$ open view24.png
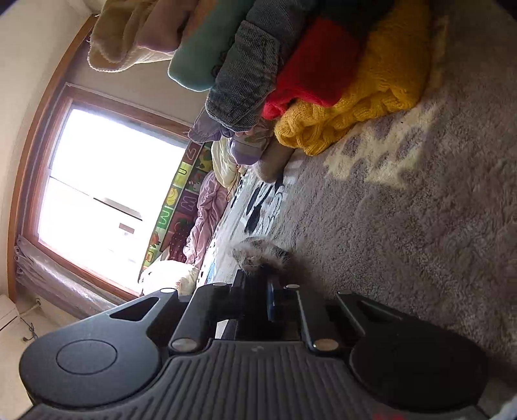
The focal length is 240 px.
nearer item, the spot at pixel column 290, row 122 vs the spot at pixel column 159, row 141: The spot at pixel column 290, row 122.
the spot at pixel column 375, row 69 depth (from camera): 0.10 meters.
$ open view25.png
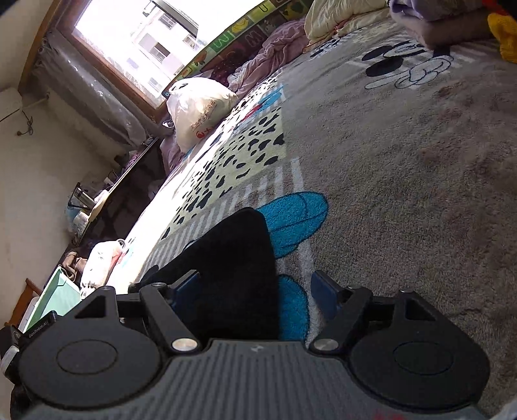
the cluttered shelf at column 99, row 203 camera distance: 1.15 meters.
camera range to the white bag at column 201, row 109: 1.01 meters.
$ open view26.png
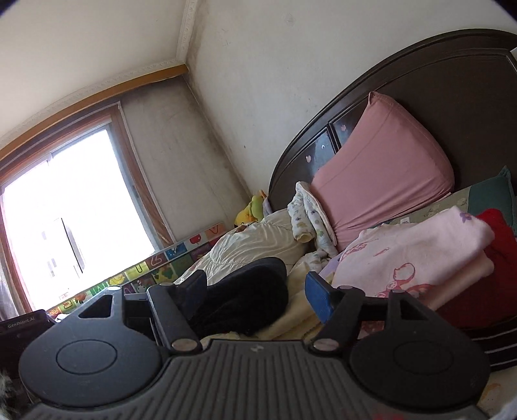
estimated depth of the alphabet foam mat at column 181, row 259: 1.69 meters.
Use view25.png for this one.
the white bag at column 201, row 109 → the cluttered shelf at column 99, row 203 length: 0.77 meters.
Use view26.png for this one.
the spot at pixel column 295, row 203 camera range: 0.97 meters.
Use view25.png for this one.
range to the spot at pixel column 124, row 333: 0.05 meters.
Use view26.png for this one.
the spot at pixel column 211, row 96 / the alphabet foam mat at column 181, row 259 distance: 1.28 meters.
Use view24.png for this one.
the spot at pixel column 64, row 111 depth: 1.46 meters.
